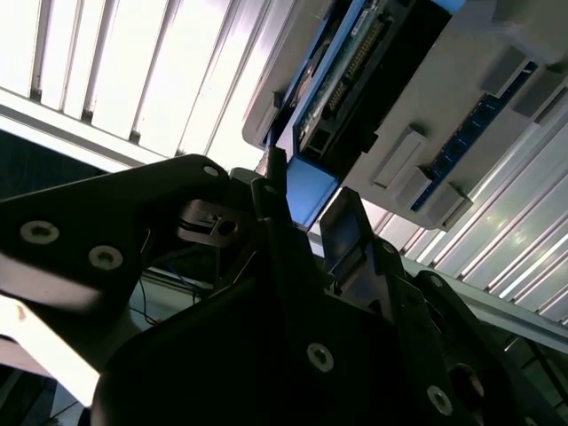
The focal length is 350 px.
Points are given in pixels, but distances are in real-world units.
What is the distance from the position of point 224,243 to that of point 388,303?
0.163 feet

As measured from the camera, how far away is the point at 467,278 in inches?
14.93

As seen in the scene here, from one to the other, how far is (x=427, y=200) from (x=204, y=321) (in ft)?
0.852

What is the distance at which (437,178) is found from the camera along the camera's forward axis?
0.284m

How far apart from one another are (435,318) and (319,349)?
2.31 inches

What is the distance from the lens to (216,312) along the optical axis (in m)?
0.072

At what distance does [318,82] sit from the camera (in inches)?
6.16

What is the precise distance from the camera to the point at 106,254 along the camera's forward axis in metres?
0.067

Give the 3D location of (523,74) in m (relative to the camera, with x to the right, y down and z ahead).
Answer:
(0.168, -0.095, 0.243)

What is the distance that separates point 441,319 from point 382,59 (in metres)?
0.088

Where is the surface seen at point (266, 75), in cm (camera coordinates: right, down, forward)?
(-1.2, -10.2, 26.5)

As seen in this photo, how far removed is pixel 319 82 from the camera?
0.511 ft

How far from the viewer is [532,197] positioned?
32.7 centimetres

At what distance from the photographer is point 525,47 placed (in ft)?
0.436

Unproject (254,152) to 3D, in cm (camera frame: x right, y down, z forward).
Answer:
(-2.5, -5.1, 30.2)

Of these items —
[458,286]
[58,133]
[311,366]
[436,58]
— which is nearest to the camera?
[311,366]

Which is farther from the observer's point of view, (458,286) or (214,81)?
(458,286)

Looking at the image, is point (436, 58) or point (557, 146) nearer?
point (436, 58)

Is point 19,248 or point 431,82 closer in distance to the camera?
point 19,248

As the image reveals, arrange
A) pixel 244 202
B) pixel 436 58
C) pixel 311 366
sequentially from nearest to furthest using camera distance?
1. pixel 311 366
2. pixel 244 202
3. pixel 436 58

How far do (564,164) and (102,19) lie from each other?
397mm

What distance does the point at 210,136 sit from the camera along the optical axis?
29.6cm

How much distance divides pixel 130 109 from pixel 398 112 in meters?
0.214
